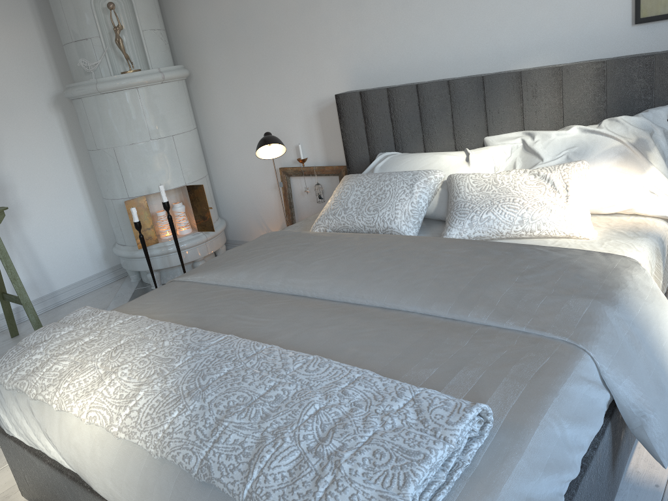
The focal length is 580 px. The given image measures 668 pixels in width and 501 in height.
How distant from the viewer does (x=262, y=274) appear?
1.98 meters

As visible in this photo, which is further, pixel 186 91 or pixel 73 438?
pixel 186 91

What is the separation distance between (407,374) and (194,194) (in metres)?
2.70

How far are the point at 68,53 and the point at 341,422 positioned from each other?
323 centimetres

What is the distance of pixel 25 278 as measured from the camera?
3.72 m

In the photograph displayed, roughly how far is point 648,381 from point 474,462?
0.61m

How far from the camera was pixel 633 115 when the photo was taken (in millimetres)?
2234

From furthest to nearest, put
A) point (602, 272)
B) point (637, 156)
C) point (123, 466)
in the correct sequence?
1. point (637, 156)
2. point (602, 272)
3. point (123, 466)

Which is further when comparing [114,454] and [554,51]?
[554,51]

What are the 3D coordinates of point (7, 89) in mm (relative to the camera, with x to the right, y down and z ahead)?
(-2001, -1050, 3544)

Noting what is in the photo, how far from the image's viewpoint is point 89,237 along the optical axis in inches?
159

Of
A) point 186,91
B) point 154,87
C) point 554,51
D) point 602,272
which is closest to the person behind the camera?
point 602,272

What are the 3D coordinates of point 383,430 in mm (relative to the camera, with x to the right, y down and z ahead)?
(91, 309, 1052)

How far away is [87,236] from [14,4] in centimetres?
150

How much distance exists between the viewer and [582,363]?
4.24 ft

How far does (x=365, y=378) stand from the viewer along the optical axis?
1215 mm

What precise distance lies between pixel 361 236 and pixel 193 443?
1138 millimetres

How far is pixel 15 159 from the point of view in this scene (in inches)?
142

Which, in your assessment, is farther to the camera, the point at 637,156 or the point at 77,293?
the point at 77,293

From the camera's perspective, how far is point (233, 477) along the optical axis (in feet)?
3.46

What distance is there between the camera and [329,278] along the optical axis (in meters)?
1.81

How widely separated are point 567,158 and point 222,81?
2.37m

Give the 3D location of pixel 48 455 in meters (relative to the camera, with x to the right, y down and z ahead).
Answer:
(-0.77, 0.53, 1.57)
